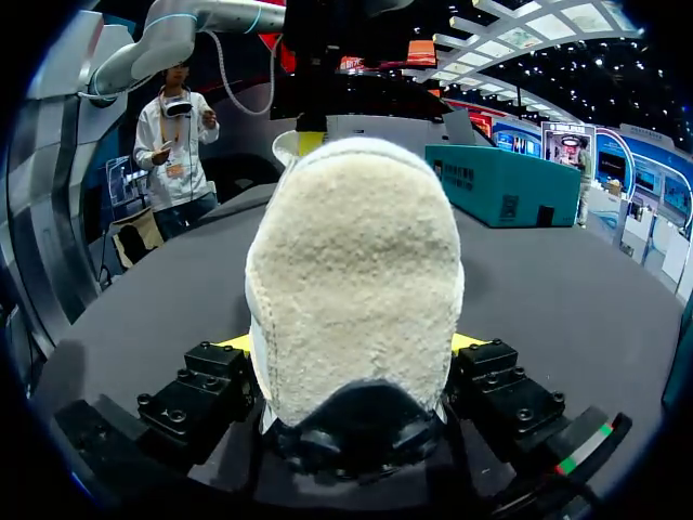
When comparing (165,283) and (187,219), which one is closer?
(165,283)

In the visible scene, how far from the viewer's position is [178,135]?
83.0cm

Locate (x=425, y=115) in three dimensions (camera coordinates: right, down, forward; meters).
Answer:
(0.875, -1.548, 2.208)

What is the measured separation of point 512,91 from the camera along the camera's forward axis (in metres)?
4.139

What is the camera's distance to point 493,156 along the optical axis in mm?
313

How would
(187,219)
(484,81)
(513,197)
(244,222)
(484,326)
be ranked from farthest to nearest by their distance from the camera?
(484,81)
(187,219)
(244,222)
(513,197)
(484,326)

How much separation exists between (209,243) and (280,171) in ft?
7.537

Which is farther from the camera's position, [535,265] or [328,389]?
[535,265]

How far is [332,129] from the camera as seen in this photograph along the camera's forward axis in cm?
222.8

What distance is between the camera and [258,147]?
88.88 inches

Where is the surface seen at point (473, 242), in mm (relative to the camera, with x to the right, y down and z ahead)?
(182, -12, 299)

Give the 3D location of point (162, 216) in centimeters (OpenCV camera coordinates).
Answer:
(-94.8, -17.4, 87.8)

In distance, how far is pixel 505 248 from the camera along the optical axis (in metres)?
0.274

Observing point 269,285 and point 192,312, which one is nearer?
point 269,285

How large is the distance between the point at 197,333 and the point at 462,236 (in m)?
0.355

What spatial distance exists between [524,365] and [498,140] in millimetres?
7048

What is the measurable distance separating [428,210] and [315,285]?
0.035 m

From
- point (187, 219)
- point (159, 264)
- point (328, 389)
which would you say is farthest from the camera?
point (187, 219)

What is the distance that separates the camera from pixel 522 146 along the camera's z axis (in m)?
4.684

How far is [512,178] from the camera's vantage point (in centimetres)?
30.9

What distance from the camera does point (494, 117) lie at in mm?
4674

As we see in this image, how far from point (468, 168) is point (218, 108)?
2.908 meters

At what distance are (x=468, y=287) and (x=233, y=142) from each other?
9.141 ft
